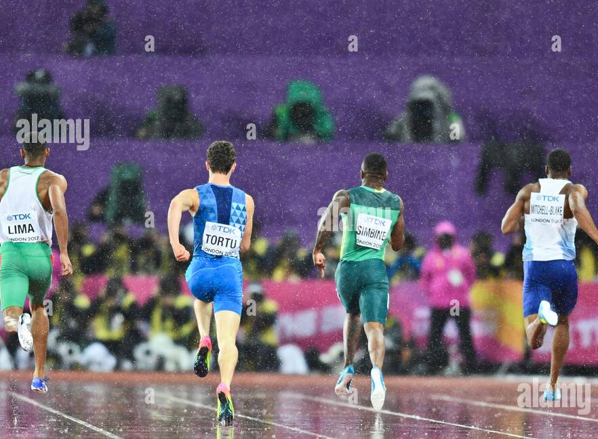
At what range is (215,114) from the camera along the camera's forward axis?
26.1 m

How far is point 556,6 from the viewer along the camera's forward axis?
2690 centimetres

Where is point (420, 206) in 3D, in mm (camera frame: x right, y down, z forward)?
(2037, -212, 24827)

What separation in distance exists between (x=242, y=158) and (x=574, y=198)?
11.4 metres

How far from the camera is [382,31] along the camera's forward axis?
89.2 feet

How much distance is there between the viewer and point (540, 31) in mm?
26999

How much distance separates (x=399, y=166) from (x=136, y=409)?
11.9 metres

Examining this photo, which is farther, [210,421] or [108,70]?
[108,70]

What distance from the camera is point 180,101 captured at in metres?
25.4

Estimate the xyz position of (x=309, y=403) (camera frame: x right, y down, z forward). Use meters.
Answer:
(0.11, 1.86, 14.92)

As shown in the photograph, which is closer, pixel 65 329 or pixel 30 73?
pixel 65 329

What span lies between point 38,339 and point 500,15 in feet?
49.7

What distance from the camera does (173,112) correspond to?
997 inches

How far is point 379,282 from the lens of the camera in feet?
43.4

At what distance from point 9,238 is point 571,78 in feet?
47.0

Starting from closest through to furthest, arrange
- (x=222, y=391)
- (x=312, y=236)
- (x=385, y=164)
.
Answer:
1. (x=222, y=391)
2. (x=385, y=164)
3. (x=312, y=236)

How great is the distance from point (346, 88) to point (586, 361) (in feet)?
23.6

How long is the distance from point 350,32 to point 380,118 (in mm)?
2230

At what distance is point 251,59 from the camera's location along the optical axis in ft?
85.1

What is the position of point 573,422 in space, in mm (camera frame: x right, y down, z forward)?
(2345, 1732, 12496)

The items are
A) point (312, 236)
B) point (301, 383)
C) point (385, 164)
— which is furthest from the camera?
point (312, 236)

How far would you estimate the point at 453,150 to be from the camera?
24578 mm
